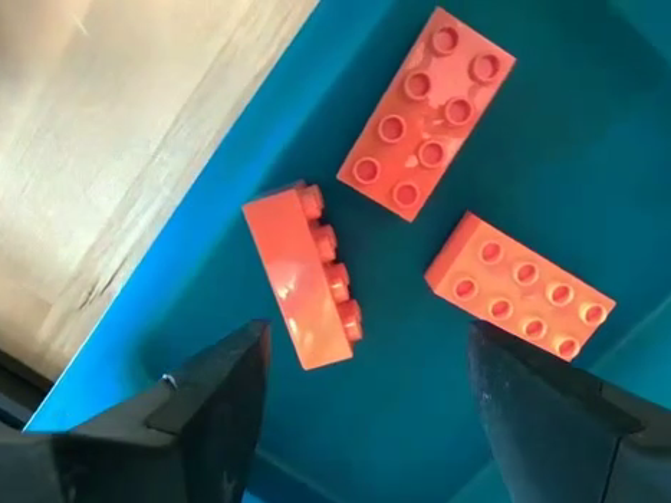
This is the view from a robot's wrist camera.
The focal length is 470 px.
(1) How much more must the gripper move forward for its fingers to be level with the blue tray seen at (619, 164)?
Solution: approximately 3.4 in
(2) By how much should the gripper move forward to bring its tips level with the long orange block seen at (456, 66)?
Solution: approximately 2.7 in
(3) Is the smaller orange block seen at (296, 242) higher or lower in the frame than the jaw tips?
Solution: higher
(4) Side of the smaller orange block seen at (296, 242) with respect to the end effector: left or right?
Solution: left
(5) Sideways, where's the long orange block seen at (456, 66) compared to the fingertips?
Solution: right 1.2 in
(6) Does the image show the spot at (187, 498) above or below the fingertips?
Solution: below
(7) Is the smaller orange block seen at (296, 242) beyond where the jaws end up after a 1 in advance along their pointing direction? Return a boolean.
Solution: true
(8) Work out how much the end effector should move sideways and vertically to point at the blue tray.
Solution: right 4.0 in and up 1.2 in
